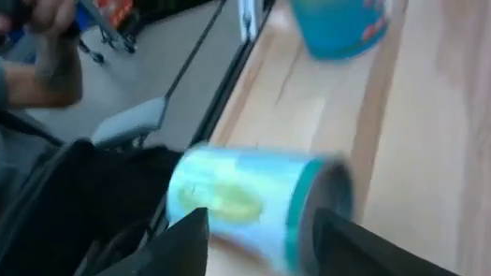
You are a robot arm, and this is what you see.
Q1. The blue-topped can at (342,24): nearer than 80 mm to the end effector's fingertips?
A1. No.

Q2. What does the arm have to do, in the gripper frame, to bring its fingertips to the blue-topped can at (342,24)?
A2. 67 mm to the right, 77 mm up and 146 mm forward.

